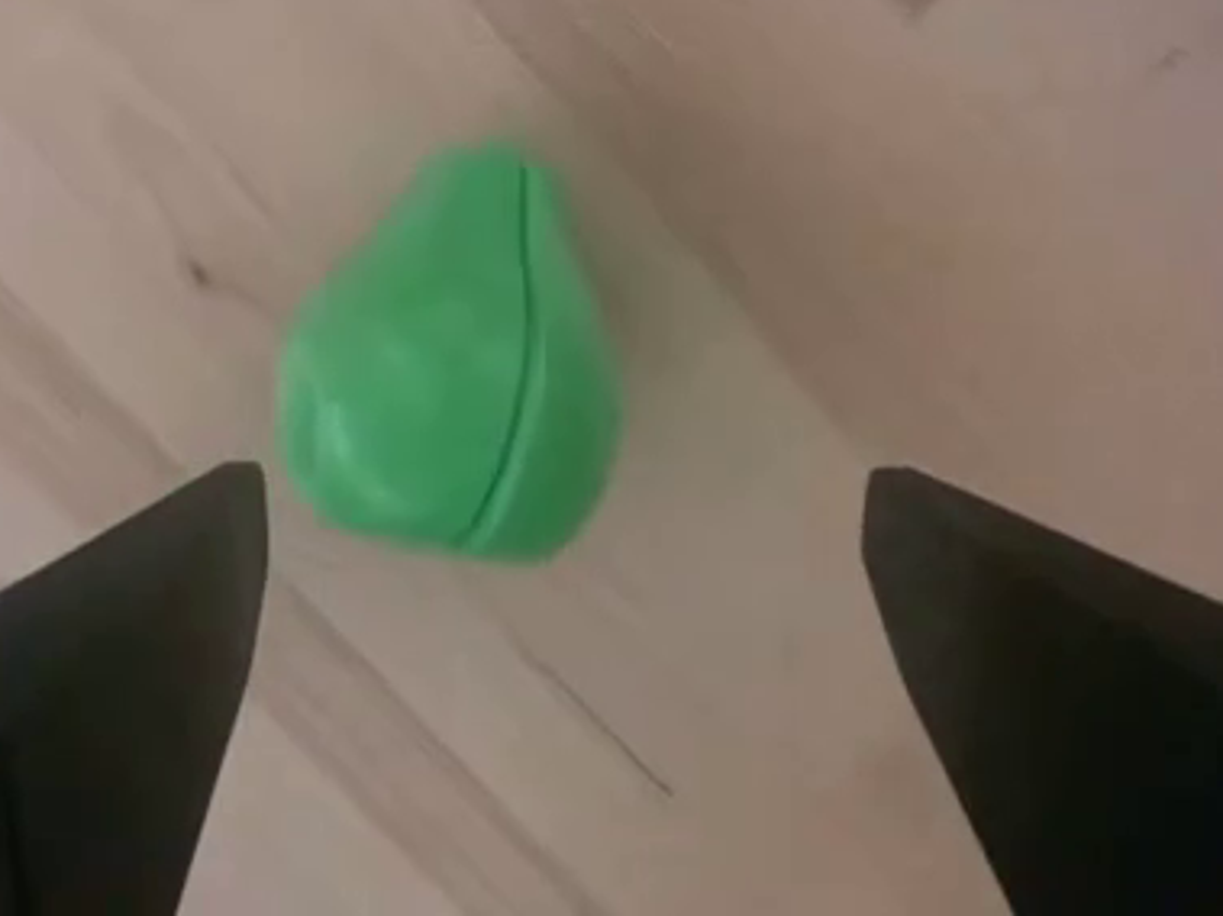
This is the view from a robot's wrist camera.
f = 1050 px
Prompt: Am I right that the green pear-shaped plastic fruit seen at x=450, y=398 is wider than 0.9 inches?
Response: Yes.

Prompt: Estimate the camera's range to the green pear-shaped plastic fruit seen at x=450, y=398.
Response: 5.4 inches from the camera.

